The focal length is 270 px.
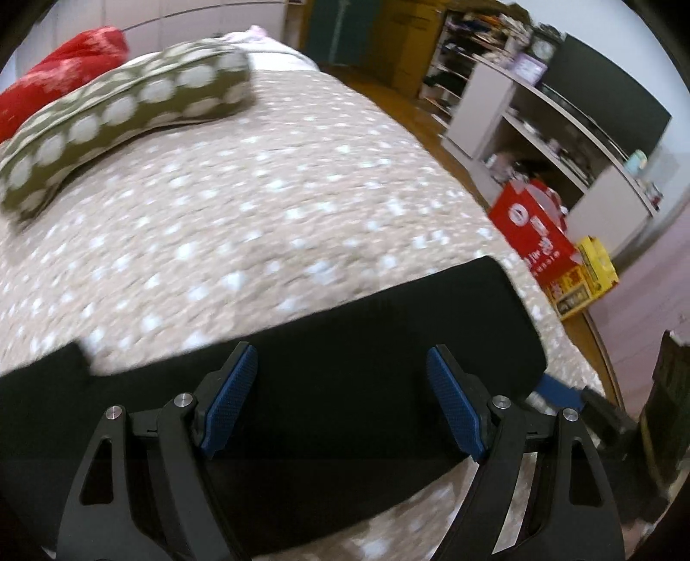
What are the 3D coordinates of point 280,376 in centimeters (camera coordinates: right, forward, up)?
(-3.1, 12.7, -4.8)

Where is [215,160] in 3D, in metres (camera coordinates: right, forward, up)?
(-0.131, 0.233, 0.126)

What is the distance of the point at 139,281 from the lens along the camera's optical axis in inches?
6.03

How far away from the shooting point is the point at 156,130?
243 millimetres

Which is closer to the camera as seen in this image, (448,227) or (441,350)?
(441,350)

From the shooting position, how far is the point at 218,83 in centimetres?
23.0

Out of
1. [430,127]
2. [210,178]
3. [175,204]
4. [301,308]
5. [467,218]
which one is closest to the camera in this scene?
[301,308]

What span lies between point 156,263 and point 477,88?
5.474ft

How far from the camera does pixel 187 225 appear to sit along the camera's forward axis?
0.608 feet

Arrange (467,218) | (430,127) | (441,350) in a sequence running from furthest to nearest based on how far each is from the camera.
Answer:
1. (430,127)
2. (467,218)
3. (441,350)

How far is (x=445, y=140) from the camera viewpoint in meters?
1.478

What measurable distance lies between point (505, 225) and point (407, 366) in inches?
36.87

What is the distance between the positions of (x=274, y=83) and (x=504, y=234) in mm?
891

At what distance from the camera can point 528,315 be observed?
16.9cm

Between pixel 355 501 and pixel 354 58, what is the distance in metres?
3.573

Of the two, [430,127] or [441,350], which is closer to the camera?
[441,350]

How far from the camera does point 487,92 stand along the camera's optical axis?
101.2 centimetres

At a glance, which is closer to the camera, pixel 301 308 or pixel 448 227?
pixel 301 308

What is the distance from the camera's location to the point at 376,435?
0.119 m

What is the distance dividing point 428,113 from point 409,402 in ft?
7.864

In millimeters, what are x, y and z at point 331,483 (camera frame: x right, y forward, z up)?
(-5, 103, -99)

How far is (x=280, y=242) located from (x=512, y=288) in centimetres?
18.1

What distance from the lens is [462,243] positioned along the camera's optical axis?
225 mm
